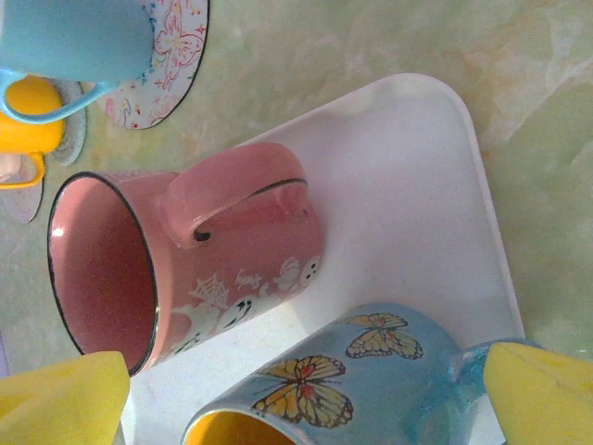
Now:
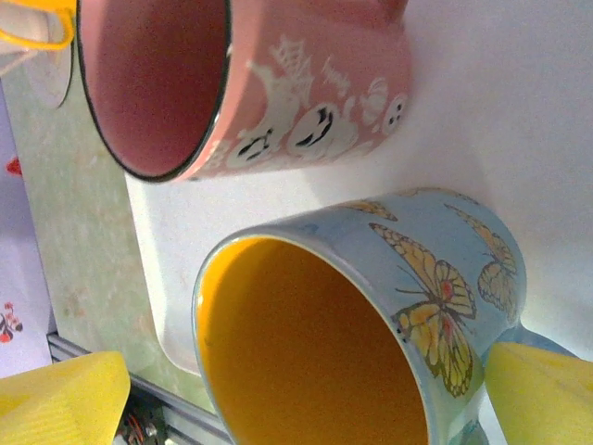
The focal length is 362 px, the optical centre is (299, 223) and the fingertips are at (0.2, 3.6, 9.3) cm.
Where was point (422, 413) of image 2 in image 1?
out of view
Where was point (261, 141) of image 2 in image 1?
[192, 341]
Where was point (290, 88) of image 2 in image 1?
[209, 306]
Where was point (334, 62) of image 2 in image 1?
[244, 273]
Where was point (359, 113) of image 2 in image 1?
[275, 287]
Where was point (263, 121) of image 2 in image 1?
[190, 332]
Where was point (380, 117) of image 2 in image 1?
[296, 280]
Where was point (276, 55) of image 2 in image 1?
[194, 293]
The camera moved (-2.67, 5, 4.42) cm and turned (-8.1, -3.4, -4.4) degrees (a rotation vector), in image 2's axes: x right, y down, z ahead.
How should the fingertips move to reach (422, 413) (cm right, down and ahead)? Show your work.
Same point in image 1: out of view, so can't triangulate
Estimated depth ≈ 11.6 cm
Right of the camera = (x − centre x) × depth ÷ focal length = (422 − 299) × 11.6 ÷ 362 = 3.9 cm
Down from the camera = (y − centre y) × depth ÷ focal length = (413 − 223) × 11.6 ÷ 362 = 6.1 cm
Offset = (right, down, depth) − fingertips = (3.9, 6.1, 11.6) − (0.2, 3.6, 9.3) = (3.7, 2.5, 2.3) cm
Between the fingers? no
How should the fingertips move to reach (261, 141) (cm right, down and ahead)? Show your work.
Same point in image 1: (192, 341)
Lens distortion: small
Corrected for the turn = (192, 341) rotated by (8.1, 3.4, 4.4) degrees = (212, 278)
Parallax in y = 278 − 141 = 137 px
Pixels from centre = 278 − 223 = 55 px
Depth = (focal length × move down − pixels from centre × move ahead) ÷ parallax = (362 × 5 − 55 × 4.42) ÷ 137 = (1810 − 243.1) ÷ 137 = 1566.9 ÷ 137 = 11.4 cm
Right of the camera = (x − centre x) × depth ÷ focal length = (261 − 299) × 11.4 ÷ 362 = -1.2 cm
Down from the camera = (y − centre y) × depth ÷ focal length = (141 − 223) × 11.4 ÷ 362 = -2.6 cm
Offset = (right, down, depth) − fingertips = (-1.2, -2.6, 11.4) − (0.2, 3.6, 9.3) = (-1.4, -6.2, 2.1) cm
Between the fingers? no
